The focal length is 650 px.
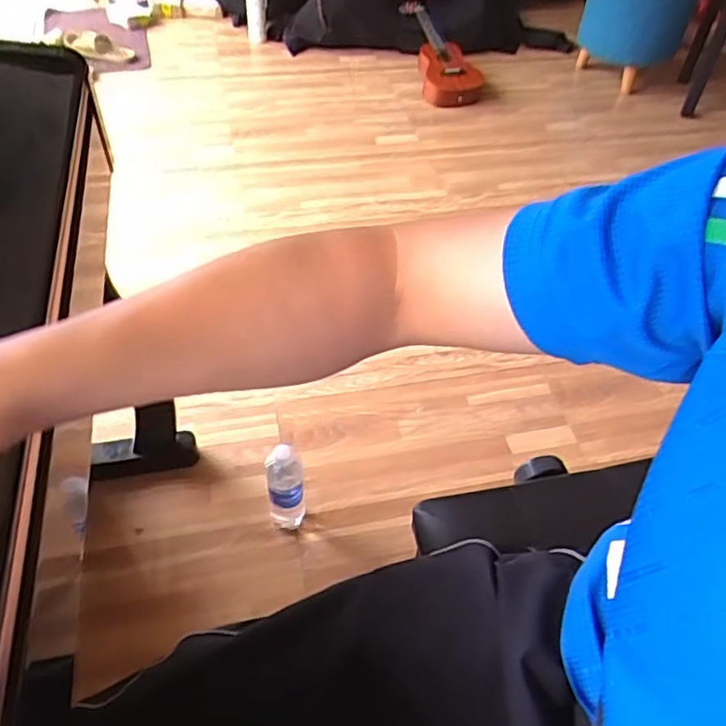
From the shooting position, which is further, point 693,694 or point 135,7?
point 135,7

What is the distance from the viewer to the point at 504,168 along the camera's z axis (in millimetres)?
1923

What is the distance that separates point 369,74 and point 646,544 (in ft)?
7.08

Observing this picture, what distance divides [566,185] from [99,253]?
53.46 inches

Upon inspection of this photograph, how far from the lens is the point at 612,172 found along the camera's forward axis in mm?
2069

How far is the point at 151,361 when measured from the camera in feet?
0.99

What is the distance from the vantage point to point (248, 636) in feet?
1.95

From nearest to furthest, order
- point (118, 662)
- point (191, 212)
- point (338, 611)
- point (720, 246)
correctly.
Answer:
point (720, 246) < point (338, 611) < point (118, 662) < point (191, 212)

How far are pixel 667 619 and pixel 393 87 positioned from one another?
2138 millimetres

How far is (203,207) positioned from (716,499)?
1.60 meters

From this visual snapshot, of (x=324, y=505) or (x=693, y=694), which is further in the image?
(x=324, y=505)

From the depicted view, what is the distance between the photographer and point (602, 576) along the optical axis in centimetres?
48.3

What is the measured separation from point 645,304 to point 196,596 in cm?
99.9

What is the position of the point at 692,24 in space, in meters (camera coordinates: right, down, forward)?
(1.225, -1.258, 2.395)

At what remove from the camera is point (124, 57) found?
7.081ft

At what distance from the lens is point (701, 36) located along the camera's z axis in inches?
95.20

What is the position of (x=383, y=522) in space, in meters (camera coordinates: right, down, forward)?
(0.039, 0.297, 1.199)

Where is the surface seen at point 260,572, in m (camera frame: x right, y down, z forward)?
(-0.180, 0.368, 1.133)

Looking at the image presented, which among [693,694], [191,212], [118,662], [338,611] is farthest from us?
[191,212]

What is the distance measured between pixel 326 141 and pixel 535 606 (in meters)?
1.68

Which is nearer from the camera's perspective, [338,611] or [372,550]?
[338,611]

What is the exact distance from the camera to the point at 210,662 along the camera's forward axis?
583mm

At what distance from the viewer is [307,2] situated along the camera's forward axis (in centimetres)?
233.2
